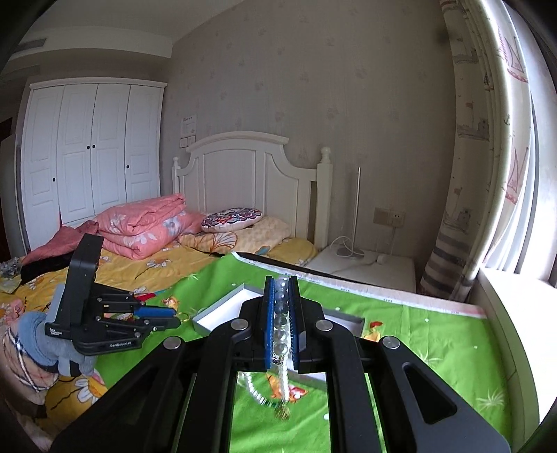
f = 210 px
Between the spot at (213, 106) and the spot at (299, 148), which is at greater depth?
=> spot at (213, 106)
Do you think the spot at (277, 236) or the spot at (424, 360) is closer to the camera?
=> spot at (424, 360)
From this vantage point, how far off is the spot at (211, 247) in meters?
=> 1.118
